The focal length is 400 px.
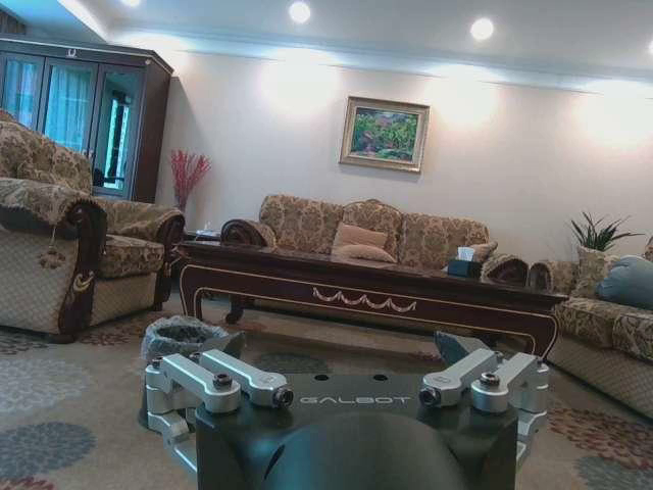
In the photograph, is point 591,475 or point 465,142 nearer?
point 591,475

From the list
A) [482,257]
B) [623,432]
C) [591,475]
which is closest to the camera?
[591,475]

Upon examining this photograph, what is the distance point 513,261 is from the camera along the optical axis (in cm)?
280.9

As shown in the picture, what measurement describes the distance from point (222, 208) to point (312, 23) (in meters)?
1.918

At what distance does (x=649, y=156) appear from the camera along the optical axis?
369.4 cm

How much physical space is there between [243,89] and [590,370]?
364.6 cm

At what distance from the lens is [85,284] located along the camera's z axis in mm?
1769

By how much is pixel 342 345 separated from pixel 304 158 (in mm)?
2160

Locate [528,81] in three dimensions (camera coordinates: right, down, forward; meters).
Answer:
(1.971, -1.585, 3.774)

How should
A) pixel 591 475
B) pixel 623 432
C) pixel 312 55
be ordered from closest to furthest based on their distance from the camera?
pixel 591 475, pixel 623 432, pixel 312 55

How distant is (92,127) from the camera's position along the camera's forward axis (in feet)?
12.043

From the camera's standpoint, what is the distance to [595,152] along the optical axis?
372.7 centimetres

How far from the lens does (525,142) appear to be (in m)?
3.772

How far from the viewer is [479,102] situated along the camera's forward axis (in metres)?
3.806

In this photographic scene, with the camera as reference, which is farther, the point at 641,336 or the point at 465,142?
the point at 465,142

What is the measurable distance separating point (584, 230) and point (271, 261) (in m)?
3.286

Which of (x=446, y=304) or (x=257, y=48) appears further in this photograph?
(x=257, y=48)

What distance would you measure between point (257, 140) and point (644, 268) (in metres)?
3.214

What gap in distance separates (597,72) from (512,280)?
2.390 metres

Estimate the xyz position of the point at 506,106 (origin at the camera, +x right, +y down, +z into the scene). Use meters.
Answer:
(1.769, -1.343, 3.787)

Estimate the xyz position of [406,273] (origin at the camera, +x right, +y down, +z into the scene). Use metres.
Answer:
(0.363, 0.110, 1.703)

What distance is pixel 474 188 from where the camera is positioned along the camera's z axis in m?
3.803

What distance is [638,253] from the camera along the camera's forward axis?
360.5 cm
